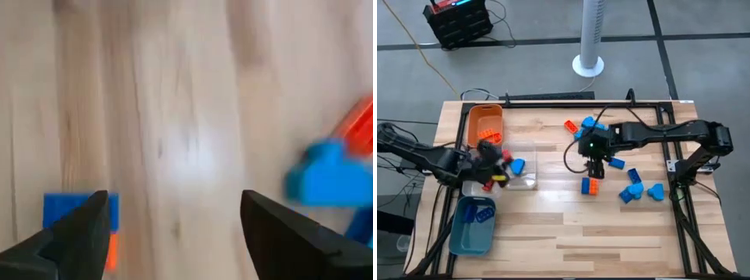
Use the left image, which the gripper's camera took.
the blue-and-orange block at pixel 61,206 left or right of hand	left
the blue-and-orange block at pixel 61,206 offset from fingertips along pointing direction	4.3in
